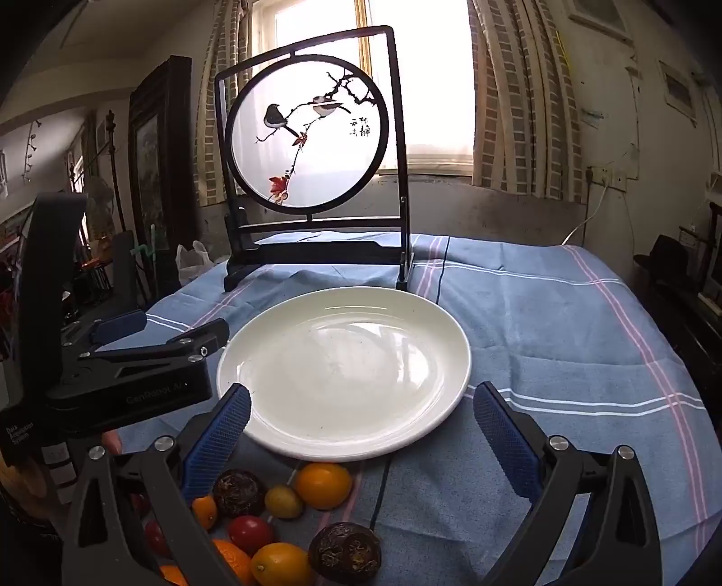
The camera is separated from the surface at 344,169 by 16 inches.
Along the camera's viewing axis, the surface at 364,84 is 13 inches out.
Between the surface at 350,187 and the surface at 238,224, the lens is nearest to the surface at 350,187.
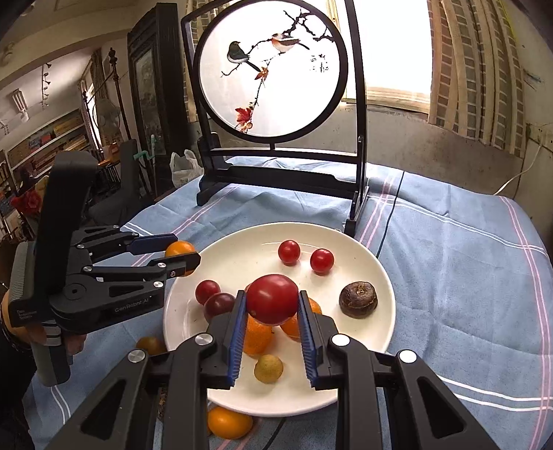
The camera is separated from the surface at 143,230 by 17 inches.
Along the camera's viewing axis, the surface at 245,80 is 14 inches out.
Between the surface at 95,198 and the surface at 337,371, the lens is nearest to the surface at 337,371.
